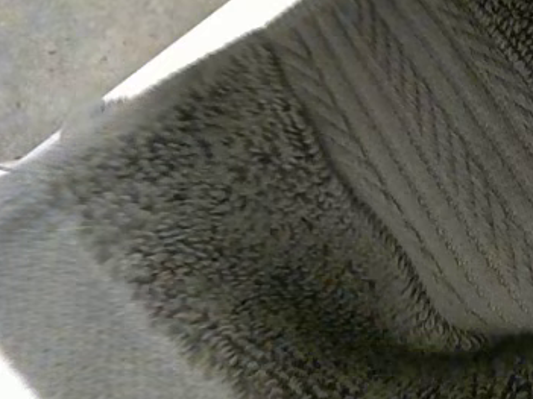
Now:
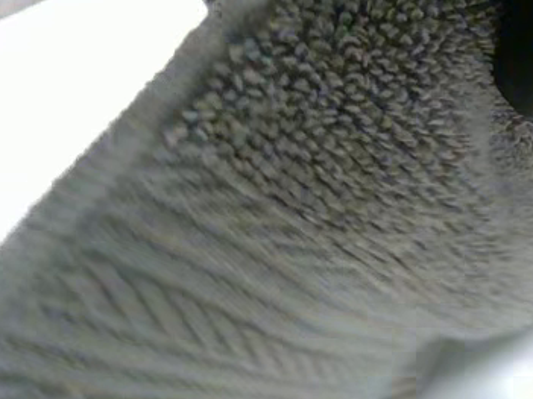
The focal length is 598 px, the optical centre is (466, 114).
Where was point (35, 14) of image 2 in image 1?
[193, 37]
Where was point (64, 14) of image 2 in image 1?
[222, 30]
